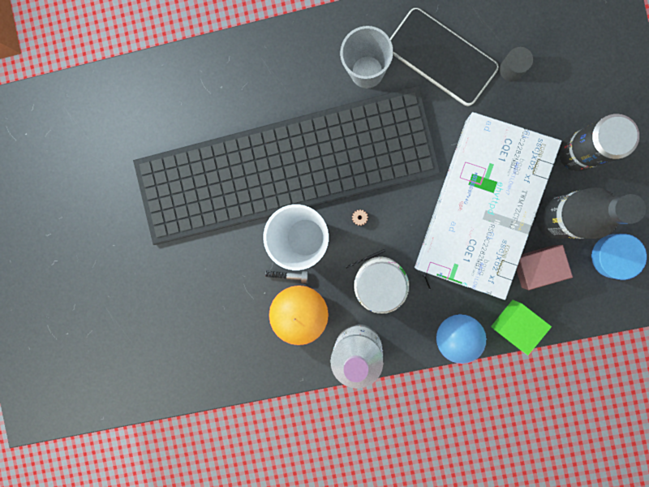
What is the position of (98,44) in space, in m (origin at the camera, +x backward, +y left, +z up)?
(-1.544, 0.612, 0.540)

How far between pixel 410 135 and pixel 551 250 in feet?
0.814

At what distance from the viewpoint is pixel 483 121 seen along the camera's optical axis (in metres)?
0.759

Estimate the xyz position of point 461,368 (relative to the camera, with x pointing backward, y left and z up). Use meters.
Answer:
(-1.468, -0.352, -0.323)

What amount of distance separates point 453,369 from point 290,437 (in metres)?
0.463

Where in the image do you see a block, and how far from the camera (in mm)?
(521,326), 765 mm

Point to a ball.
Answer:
(461,338)

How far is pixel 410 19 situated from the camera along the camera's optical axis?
81.6 centimetres

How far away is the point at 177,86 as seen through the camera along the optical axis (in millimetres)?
854

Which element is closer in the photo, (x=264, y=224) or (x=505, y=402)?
(x=264, y=224)

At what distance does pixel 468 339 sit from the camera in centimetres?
75.5

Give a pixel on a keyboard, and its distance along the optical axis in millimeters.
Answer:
[287, 165], 826 millimeters

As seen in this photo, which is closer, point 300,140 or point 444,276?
point 444,276

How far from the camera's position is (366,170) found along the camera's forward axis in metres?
0.817

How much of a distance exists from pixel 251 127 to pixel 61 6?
1.046 m

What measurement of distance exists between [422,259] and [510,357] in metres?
0.817

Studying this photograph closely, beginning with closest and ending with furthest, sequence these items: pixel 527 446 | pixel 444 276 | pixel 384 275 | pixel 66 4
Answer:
pixel 384 275, pixel 444 276, pixel 527 446, pixel 66 4

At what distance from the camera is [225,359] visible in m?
0.851

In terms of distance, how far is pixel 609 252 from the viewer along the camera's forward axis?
775mm

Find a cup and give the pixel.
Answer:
(295,237)

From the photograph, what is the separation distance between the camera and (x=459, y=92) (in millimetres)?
810
